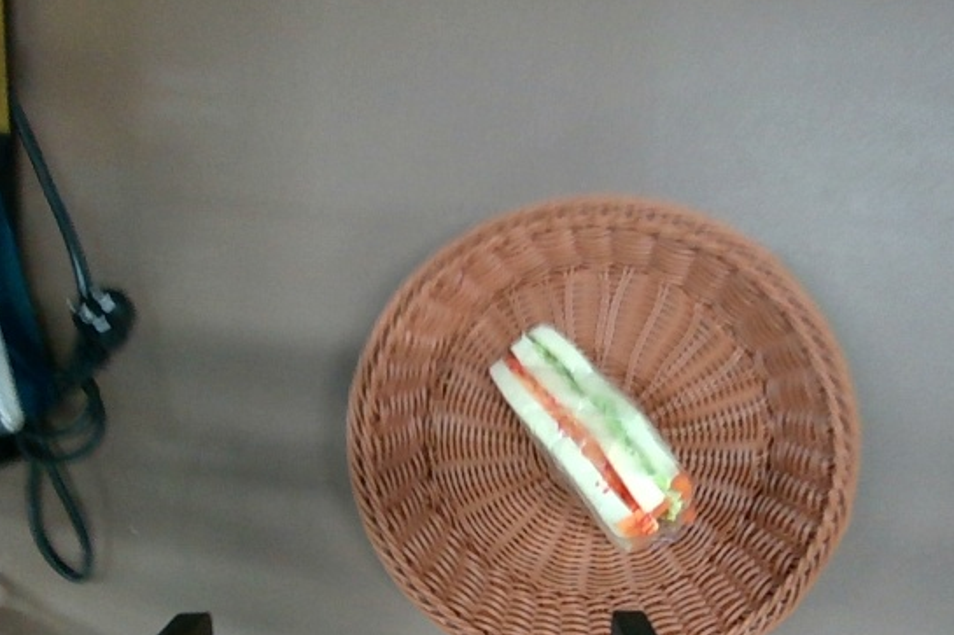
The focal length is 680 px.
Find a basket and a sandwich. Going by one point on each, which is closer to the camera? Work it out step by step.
Basket: pixel (680, 308), depth ≈ 40.9 cm
Sandwich: pixel (615, 457), depth ≈ 33.2 cm
Compare the depths: 33.2 < 40.9
Answer: sandwich
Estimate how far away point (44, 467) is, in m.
0.498
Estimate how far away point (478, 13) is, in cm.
40.2
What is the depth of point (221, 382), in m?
0.476
